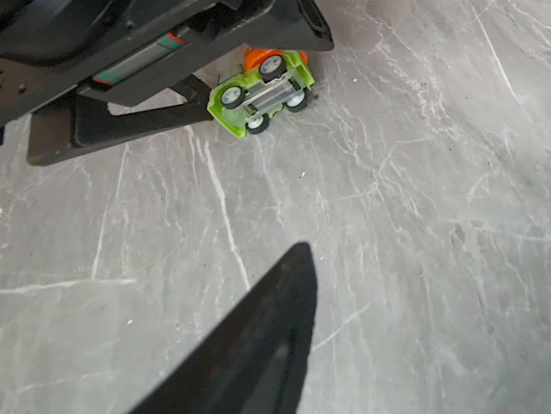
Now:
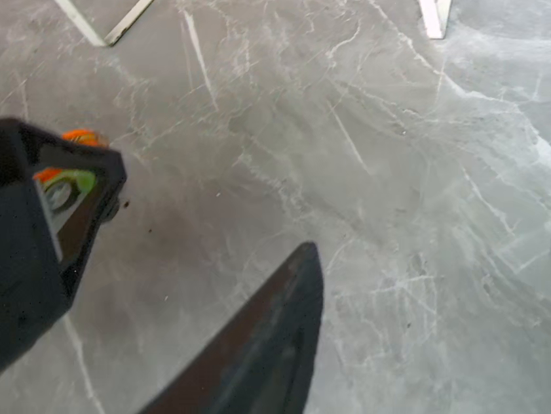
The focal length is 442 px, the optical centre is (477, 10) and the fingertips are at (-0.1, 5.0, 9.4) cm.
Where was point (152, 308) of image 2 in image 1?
[290, 180]
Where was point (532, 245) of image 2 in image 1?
out of view
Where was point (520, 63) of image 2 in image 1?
out of view
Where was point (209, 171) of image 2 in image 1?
[346, 53]
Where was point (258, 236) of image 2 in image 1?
[396, 137]
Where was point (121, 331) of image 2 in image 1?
[260, 195]
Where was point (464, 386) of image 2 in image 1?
out of view
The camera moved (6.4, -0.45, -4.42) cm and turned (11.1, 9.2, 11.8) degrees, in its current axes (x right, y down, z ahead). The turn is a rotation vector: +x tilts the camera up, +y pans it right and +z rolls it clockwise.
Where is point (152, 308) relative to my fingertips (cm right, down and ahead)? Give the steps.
In image 1: (290, 180)
Lens distortion: small
With the camera's turn undone = (290, 180) rotated by (-11.1, -9.2, -11.8) degrees = (229, 360)
Disparity in x = 229 - 152 = 77 px
Pixels from centre = 229 - 477 = -248 px
Depth = (focal length · move right - pixels from centre · move ahead) / disparity = (442 · 6.4 - (-248) · (-4.42)) / 77 = (2828.8 - 1096.16) / 77 = 1732.64 / 77 = 22.5 cm
Right of the camera ≈ -16.5 cm
Down from the camera ≈ 14.2 cm
From the fingertips = (right, down, depth) - fingertips = (-16.5, 14.2, 22.5) - (-0.1, 5.0, 9.4) = (-16.4, 9.2, 13.1) cm
Between the fingers? no
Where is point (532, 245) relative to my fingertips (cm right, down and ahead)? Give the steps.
In image 1: out of view, so can't triangulate
Depth ≈ 23.1 cm
Right of the camera ≈ 2.9 cm
Down from the camera ≈ 11.5 cm
From the fingertips = (right, down, depth) - fingertips = (2.9, 11.5, 23.1) - (-0.1, 5.0, 9.4) = (3.0, 6.5, 13.7) cm
Between the fingers? no
